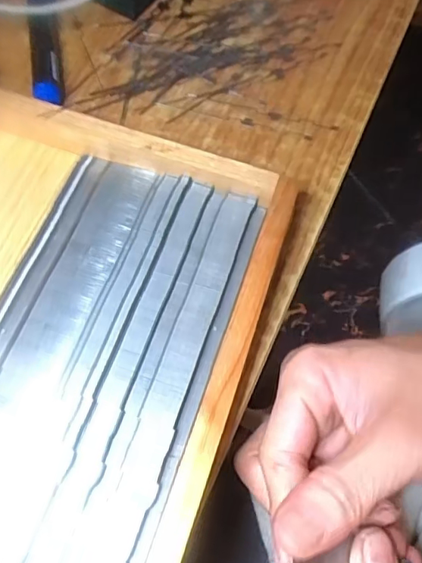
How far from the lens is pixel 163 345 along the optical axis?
0.24 metres

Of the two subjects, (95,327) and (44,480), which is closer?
(44,480)

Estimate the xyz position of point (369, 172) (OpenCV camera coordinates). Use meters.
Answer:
(0.389, -0.268, 1.293)

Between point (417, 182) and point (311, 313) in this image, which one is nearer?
point (311, 313)

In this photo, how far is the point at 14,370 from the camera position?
23.1 cm

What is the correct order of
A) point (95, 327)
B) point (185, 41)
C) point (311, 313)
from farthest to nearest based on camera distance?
point (311, 313)
point (185, 41)
point (95, 327)

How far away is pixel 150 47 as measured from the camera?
0.34 metres

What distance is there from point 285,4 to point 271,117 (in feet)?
0.35

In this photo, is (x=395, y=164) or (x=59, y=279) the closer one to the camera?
(x=59, y=279)

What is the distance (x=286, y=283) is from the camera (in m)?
0.27

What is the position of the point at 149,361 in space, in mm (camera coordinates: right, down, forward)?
(-28, 37, 235)

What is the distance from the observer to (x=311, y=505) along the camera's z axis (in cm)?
19.2

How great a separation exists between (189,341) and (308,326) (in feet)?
2.80

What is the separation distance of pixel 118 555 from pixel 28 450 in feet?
0.18

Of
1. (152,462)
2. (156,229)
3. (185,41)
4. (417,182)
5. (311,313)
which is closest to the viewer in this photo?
(152,462)

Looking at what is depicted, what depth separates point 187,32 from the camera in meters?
0.35

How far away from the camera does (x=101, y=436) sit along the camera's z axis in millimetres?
217

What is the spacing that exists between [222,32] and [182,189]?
0.14m

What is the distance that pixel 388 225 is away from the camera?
3.954 ft

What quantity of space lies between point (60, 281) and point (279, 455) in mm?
133

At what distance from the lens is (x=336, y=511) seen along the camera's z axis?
19.1 cm

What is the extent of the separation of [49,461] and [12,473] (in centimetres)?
1.6

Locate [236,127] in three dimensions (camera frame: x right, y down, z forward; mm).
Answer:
(16, -94, 317)
